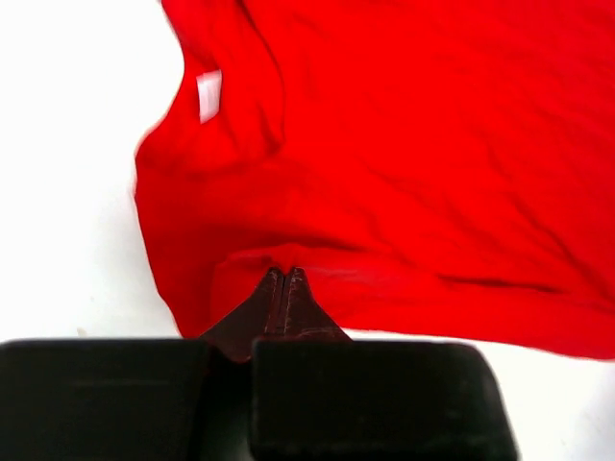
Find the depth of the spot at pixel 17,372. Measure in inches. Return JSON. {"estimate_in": 1.3}
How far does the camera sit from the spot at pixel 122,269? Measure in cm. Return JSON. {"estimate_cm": 28.3}
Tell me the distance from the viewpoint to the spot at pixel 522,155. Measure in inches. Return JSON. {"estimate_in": 12.8}
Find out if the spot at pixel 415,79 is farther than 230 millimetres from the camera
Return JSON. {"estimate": true}
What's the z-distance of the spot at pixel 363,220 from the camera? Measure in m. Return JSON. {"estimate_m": 0.313}
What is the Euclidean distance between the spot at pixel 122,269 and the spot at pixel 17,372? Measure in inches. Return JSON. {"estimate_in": 10.8}
